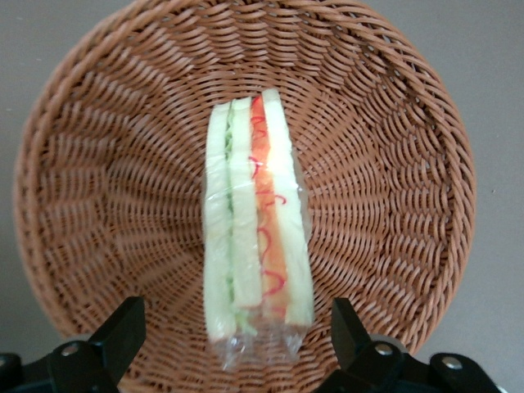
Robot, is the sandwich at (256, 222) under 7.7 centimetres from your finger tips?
yes
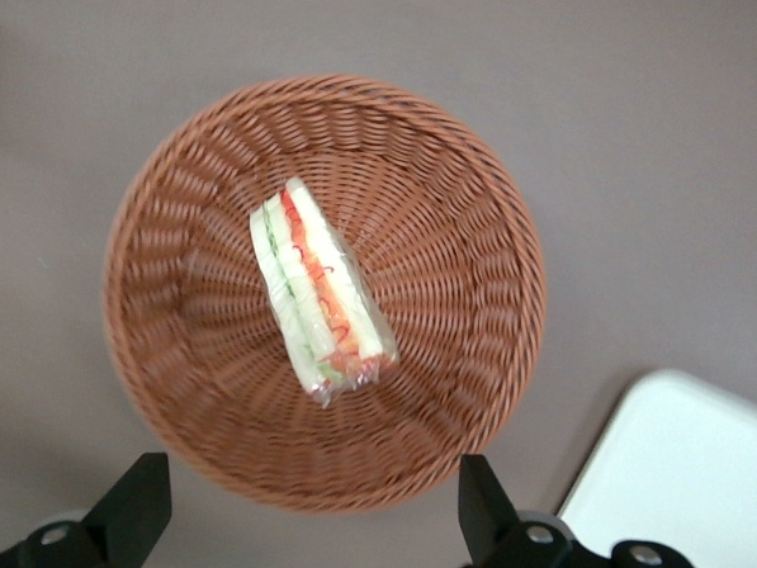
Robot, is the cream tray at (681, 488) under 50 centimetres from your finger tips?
yes
